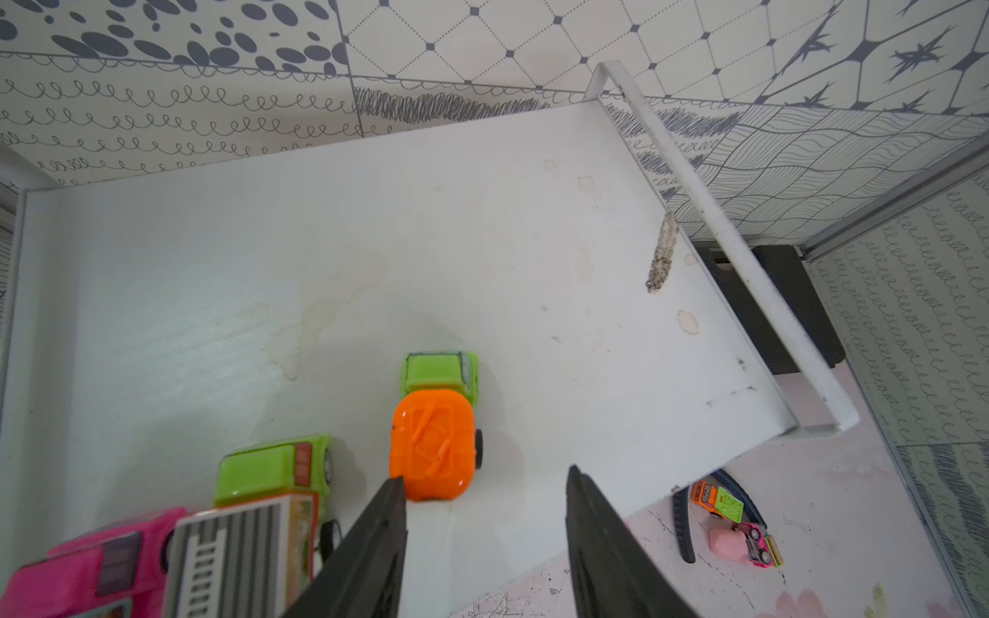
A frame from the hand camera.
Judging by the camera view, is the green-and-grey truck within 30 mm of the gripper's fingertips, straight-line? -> no
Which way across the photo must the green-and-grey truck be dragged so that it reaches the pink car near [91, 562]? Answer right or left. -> left
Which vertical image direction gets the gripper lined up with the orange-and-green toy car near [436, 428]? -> up
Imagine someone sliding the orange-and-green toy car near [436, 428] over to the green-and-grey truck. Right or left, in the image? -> left
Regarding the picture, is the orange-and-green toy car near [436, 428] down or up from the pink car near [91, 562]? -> up
